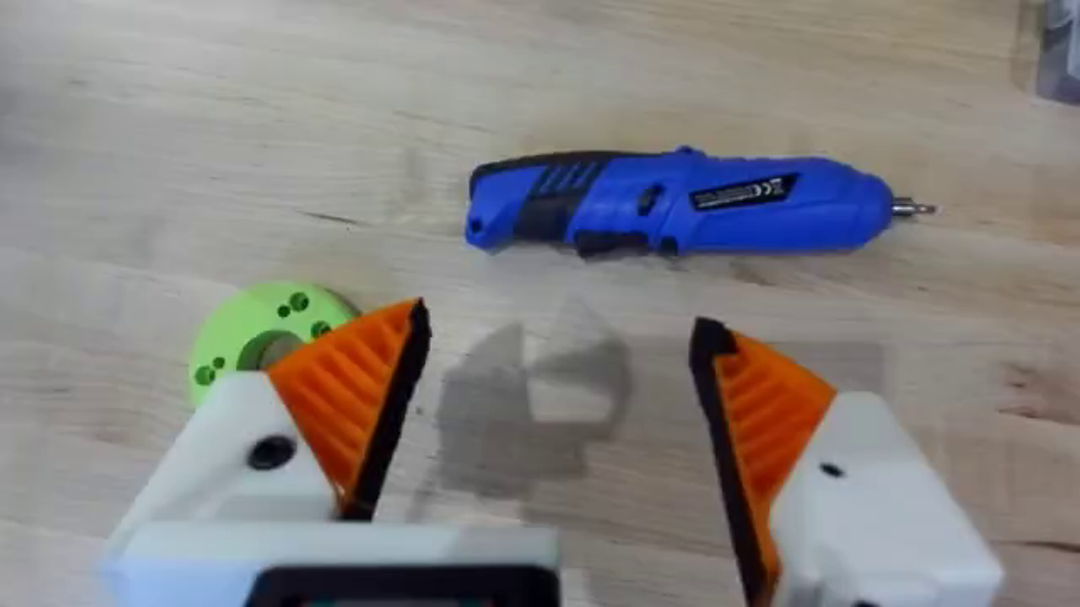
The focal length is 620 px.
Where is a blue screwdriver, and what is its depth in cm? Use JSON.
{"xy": [675, 203], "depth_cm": 28.5}
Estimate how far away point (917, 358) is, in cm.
31.0
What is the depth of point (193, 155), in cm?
34.6
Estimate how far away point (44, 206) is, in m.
0.344
